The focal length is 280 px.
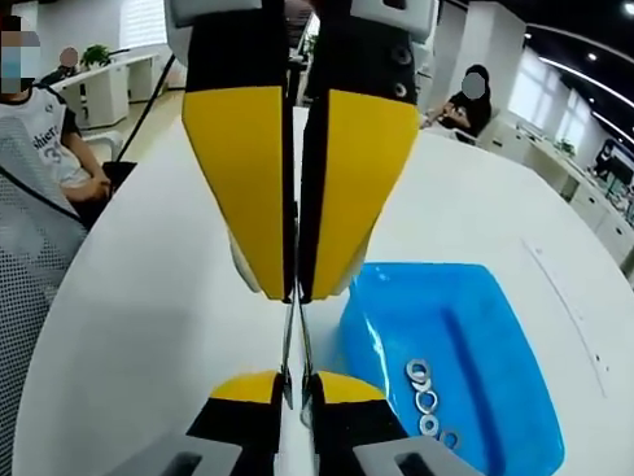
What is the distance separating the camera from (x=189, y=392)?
0.427 ft

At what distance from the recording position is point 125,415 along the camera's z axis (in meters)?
0.105

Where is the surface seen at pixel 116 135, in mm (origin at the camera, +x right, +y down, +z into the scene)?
(-692, -370, 719)

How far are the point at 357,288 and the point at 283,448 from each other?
0.101 meters

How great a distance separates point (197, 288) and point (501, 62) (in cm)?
483.9

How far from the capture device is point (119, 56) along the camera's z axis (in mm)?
2736

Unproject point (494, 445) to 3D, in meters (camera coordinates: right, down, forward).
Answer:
(0.129, 0.143, 0.120)

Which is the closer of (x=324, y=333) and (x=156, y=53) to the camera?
(x=324, y=333)

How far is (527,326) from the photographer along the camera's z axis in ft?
0.708

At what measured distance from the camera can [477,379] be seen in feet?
0.531

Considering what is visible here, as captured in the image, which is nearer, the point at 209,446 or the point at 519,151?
the point at 209,446

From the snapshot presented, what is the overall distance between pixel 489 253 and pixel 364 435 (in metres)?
0.316

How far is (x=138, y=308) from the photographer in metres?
0.163

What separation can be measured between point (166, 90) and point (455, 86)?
4599 mm

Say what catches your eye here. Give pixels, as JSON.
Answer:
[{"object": "tweezers", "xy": [287, 349]}]

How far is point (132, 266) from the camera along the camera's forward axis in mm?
189

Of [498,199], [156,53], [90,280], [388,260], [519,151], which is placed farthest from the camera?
[156,53]

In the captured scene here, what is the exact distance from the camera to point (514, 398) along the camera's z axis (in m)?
0.127
